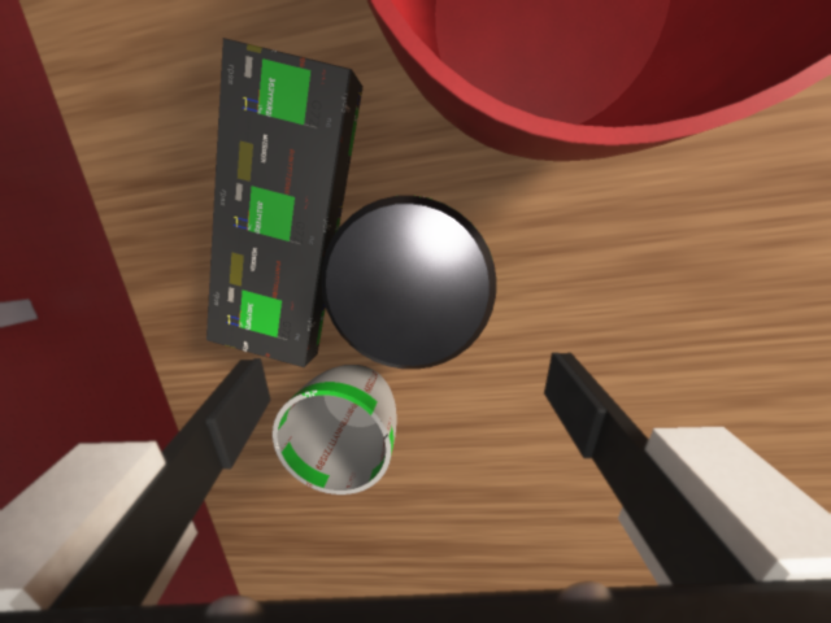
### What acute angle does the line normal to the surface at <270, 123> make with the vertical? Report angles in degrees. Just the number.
0

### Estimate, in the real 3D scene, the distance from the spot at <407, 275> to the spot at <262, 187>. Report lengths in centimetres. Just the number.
8

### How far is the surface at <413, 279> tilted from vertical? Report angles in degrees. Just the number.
90

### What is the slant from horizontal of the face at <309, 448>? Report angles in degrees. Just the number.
85

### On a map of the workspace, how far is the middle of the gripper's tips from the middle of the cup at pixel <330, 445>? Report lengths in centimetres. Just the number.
8

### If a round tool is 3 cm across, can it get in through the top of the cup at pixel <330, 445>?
Yes

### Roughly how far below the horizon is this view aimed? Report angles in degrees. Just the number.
73

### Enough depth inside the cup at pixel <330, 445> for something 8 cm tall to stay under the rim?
No

